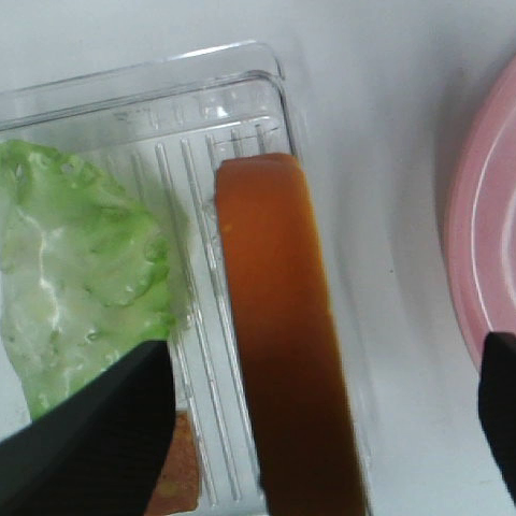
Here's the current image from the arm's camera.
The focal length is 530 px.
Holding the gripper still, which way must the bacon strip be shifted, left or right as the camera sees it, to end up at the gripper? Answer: right
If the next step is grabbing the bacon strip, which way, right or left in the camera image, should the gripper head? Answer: left
